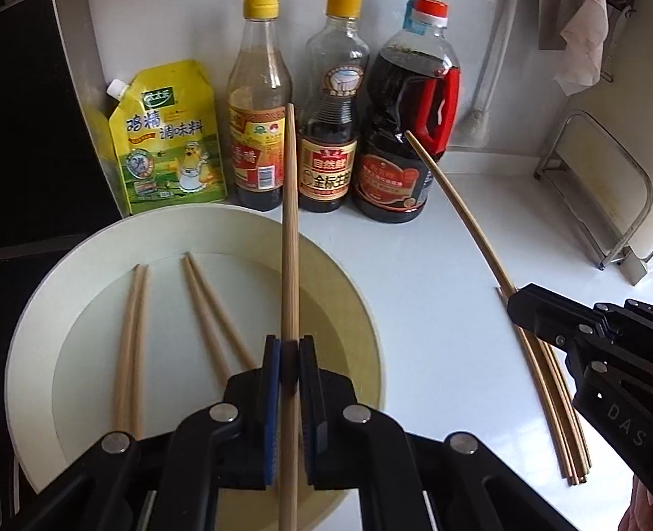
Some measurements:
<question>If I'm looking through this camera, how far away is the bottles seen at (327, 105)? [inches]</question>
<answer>Around 12.3 in.</answer>
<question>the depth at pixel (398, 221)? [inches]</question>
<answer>Somewhere near 16.5 in.</answer>
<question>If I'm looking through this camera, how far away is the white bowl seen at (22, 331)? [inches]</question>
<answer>It's roughly 7.7 in from the lens.</answer>
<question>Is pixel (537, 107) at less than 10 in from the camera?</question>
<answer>Nope</answer>
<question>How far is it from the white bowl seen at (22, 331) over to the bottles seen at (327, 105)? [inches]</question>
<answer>Close to 13.5 in.</answer>
